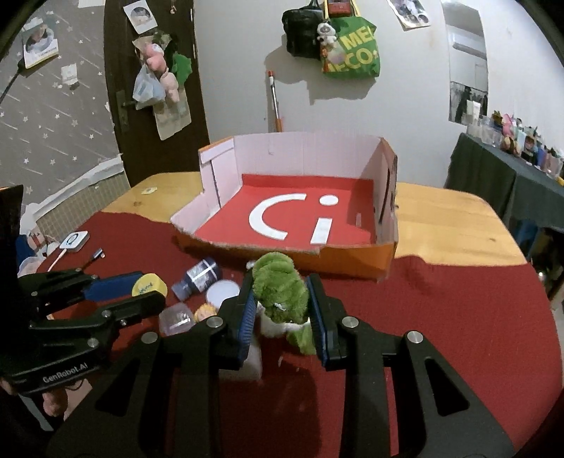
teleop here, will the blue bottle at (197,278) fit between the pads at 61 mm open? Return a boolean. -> true
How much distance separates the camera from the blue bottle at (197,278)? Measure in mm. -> ~213 mm
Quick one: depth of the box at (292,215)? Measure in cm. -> ~33.8 cm
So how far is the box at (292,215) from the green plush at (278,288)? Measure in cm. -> ~24.7 cm
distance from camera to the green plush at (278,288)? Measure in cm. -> ~9.6 cm
